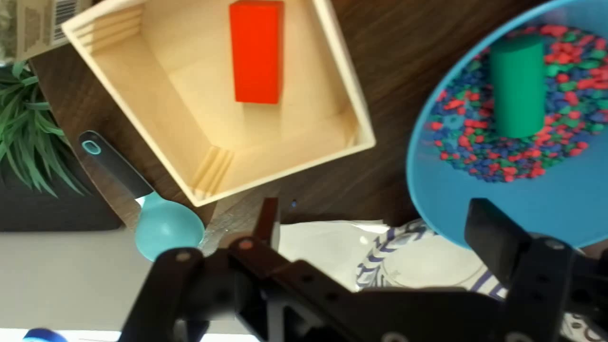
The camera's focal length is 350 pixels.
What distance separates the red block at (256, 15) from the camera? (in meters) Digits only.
0.201

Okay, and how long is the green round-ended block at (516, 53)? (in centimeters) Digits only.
6.3

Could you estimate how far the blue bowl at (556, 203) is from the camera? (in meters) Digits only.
0.262

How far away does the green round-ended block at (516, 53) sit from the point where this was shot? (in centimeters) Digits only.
20.7

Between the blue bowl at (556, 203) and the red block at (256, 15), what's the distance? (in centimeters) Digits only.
25.2

